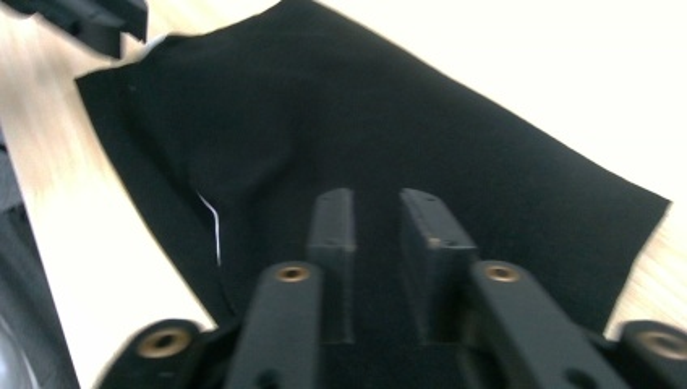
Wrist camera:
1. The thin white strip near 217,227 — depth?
0.198 m
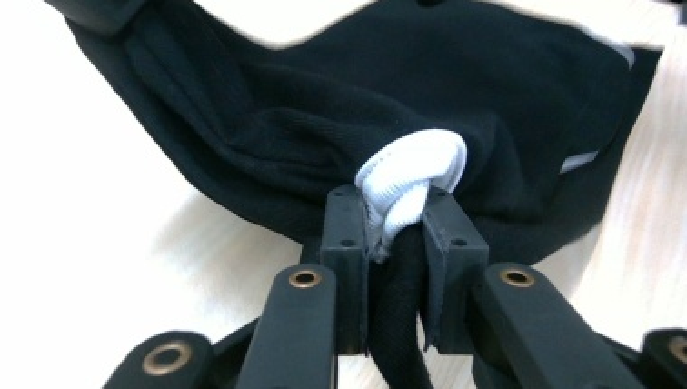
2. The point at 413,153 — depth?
0.107 m
